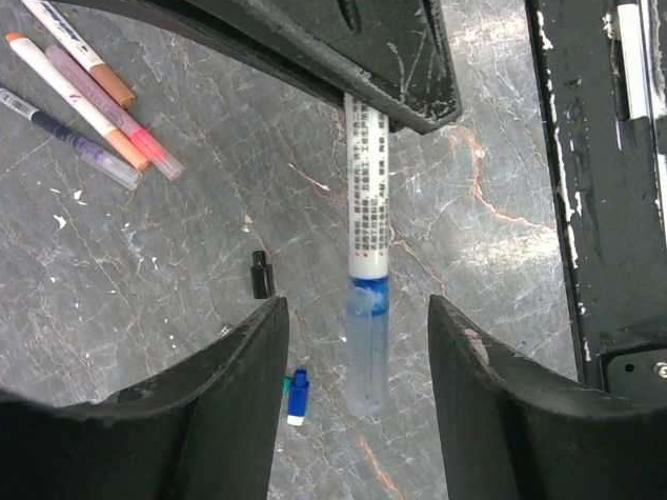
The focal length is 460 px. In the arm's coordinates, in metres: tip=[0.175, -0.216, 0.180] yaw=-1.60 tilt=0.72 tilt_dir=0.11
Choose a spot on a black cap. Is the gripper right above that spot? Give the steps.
Black cap: pixel (261, 271)
Where the gripper would land: (356, 305)
Offset right in the picture ~ -0.087 m
Offset up in the picture ~ -0.025 m, after correcting for the viewing angle (in raw pixels, the point is above the landing spot)
Picture right, in the arm's axes = (cos(yaw), sin(yaw)) = (cos(-1.60), sin(-1.60)) = (-0.029, -1.000)
Picture up, in the arm's axes = (-sin(yaw), cos(yaw)) = (1.000, -0.029)
Move = offset right * picture right + offset up * picture up = -0.087 * (-0.029, -1.000) + (-0.025) * (1.000, -0.029) = (-0.022, 0.088) m
Goal = tip + move = (0.175, -0.216) + (-0.022, 0.088) = (0.153, -0.128) m
Distance to move = sqrt((-0.022)**2 + 0.088**2) = 0.091 m
Lined up (within 0.02 m)? 0.091 >= 0.02, so no
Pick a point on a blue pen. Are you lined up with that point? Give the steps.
Blue pen: pixel (366, 121)
Where the gripper would land: (356, 305)
Offset right in the picture ~ 0.006 m
Offset up in the picture ~ 0.055 m
Picture right, in the arm's axes = (cos(yaw), sin(yaw)) = (cos(-1.60), sin(-1.60)) = (-0.029, -1.000)
Picture up, in the arm's axes = (-sin(yaw), cos(yaw)) = (1.000, -0.029)
Move = offset right * picture right + offset up * picture up = 0.006 * (-0.029, -1.000) + 0.055 * (1.000, -0.029) = (0.055, -0.008) m
Goal = tip + move = (0.175, -0.216) + (0.055, -0.008) = (0.230, -0.224) m
Distance to move = sqrt(0.055**2 + (-0.008)**2) = 0.056 m
Lined up (within 0.02 m)? 0.056 >= 0.02, so no
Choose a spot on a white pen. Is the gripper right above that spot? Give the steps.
White pen: pixel (53, 18)
Where the gripper would land: (356, 305)
Offset right in the picture ~ -0.226 m
Offset up in the picture ~ 0.147 m
Picture right, in the arm's axes = (cos(yaw), sin(yaw)) = (cos(-1.60), sin(-1.60)) = (-0.029, -1.000)
Picture up, in the arm's axes = (-sin(yaw), cos(yaw)) = (1.000, -0.029)
Move = offset right * picture right + offset up * picture up = -0.226 * (-0.029, -1.000) + 0.147 * (1.000, -0.029) = (0.154, 0.222) m
Goal = tip + move = (0.175, -0.216) + (0.154, 0.222) = (0.329, 0.006) m
Distance to move = sqrt(0.154**2 + 0.222**2) = 0.270 m
Lined up (within 0.02 m)? 0.270 >= 0.02, so no
